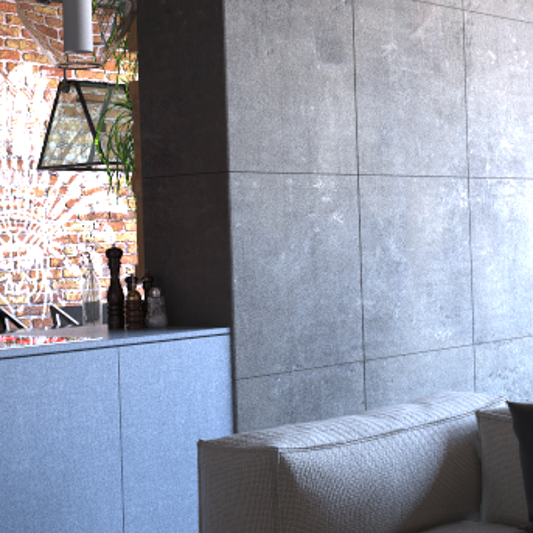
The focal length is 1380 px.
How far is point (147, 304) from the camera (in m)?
4.571
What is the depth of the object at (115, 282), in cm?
456.7
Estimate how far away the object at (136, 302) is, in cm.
451.5
